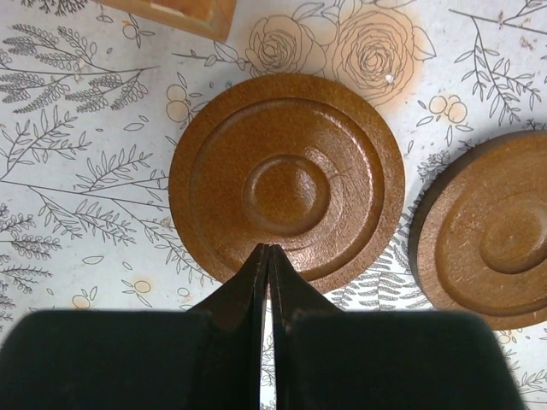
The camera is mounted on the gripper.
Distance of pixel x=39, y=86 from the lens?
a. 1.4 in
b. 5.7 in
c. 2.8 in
b
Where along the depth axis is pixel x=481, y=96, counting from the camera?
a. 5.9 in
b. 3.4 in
a
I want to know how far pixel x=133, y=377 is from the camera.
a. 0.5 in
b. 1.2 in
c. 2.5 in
b
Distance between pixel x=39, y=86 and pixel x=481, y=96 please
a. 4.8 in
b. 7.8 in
b
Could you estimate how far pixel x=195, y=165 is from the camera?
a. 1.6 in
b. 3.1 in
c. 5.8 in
c
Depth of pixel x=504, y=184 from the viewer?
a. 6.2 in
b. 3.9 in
a
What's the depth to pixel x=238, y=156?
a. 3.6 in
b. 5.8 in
b
